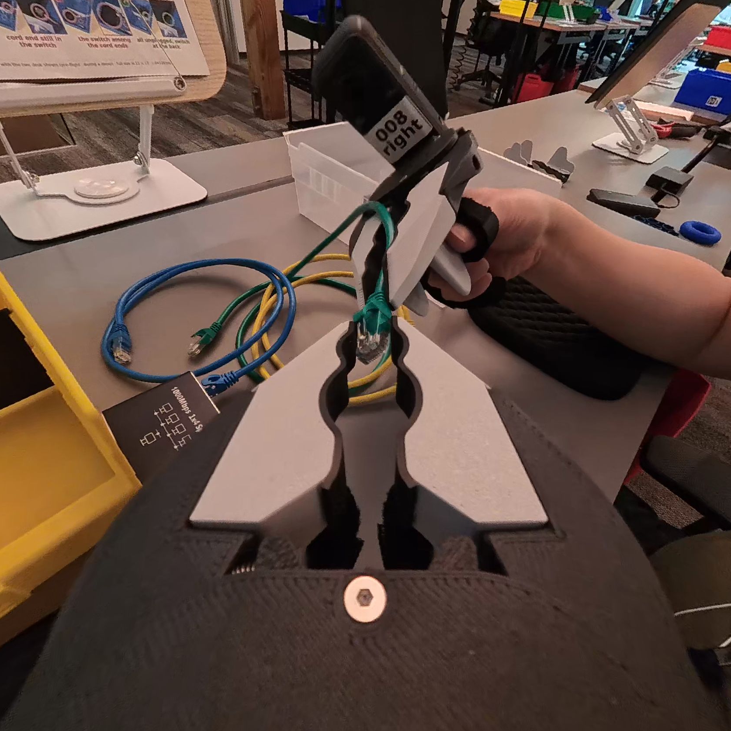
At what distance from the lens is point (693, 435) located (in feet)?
3.936

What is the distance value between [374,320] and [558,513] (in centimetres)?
9.6

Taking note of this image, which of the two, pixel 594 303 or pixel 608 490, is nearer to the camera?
pixel 608 490

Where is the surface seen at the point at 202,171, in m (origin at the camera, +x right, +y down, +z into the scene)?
(-0.260, -0.313, 0.563)

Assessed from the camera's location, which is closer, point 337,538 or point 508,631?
point 508,631

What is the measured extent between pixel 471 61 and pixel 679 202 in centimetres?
551.3

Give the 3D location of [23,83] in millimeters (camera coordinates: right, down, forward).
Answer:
(-309, -256, 321)

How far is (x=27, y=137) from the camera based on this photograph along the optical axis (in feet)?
6.603

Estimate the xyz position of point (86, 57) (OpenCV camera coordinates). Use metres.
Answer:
(-0.270, -0.300, 0.342)

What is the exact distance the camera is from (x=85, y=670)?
0.050m

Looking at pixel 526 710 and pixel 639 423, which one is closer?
pixel 526 710

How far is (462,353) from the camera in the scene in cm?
35.7

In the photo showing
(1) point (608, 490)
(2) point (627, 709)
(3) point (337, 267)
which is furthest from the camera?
(3) point (337, 267)

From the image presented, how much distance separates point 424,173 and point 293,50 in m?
5.691

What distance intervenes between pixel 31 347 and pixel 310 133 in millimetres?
384

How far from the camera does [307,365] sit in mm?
106

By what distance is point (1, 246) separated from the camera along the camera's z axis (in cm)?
39.6

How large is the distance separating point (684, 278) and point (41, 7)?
626 mm

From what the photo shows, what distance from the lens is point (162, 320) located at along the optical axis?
348mm

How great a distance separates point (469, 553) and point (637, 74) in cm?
130.8

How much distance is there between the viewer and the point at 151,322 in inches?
13.59

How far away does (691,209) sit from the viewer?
29.24 inches

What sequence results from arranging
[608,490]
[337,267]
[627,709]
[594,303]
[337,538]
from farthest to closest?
[337,267] → [594,303] → [608,490] → [337,538] → [627,709]
